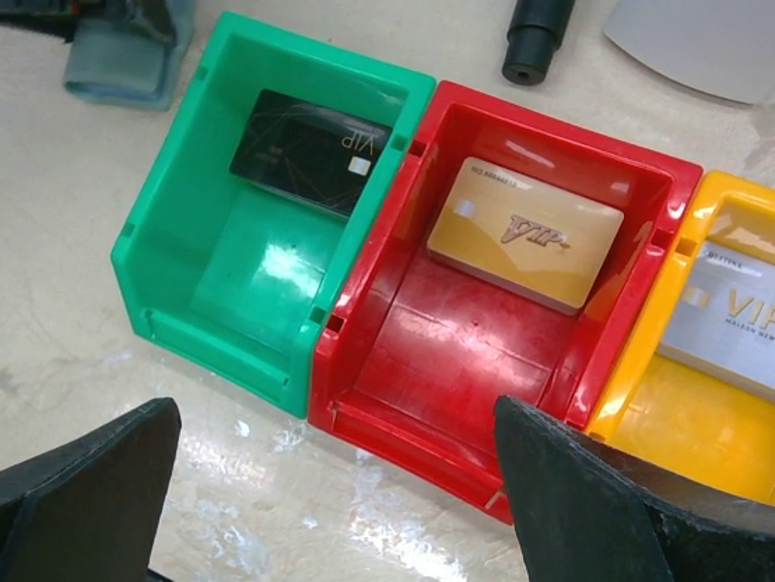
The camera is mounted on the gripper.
Question: After a 0.07 metres push forward along its pointing axis, is the end effector still shy of the pale greyish card at (721, 332)? Answer yes or no.
Answer: Yes

Question: The distance from the gripper fingertips to the yellow bin at (667, 413) is what? [metres]
Answer: Approx. 0.227 metres

Question: Which way is the pale greyish card at (721, 332), left or right of the gripper jaws?
Answer: Right

Question: What lateral offset do the fingertips have to make up to be aligned with the green bin at (232, 269)? [metres]
Answer: 0.066 metres left

Question: What's the distance from the claw tips to the dark card at (314, 153)? [metres]
Answer: Approx. 0.208 metres

Question: how far ahead along the gripper direction is the green bin at (232, 269)
[metres]
Answer: Approx. 0.181 metres

